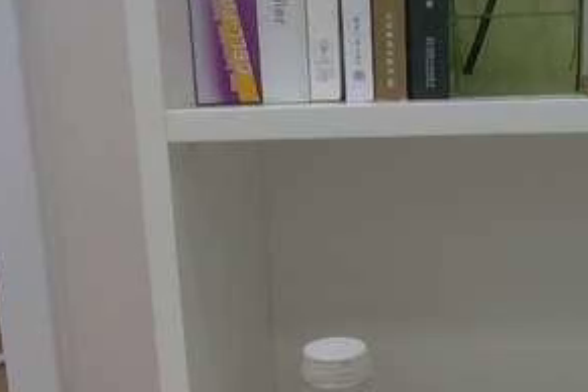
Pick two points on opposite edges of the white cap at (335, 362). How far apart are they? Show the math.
Real size ≈ 4.1 cm
Opposite edges: (302, 362), (370, 362)
Size in the image = 370 − 302 = 68 px
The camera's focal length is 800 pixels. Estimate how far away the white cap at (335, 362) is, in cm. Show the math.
Depth = focal length × real size ÷ size in the image = 800 × 4.1 ÷ 68 = 48.2 cm
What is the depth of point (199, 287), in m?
0.512
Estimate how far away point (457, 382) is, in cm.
72.9
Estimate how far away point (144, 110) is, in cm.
45.1
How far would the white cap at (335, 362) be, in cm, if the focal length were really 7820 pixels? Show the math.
Depth = focal length × real size ÷ size in the image = 7820 × 4.1 ÷ 68 = 471.5 cm
